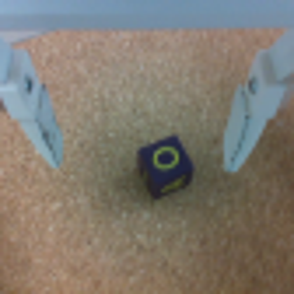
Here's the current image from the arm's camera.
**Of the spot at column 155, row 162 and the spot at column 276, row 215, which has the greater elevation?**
the spot at column 155, row 162

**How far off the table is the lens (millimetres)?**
299 mm

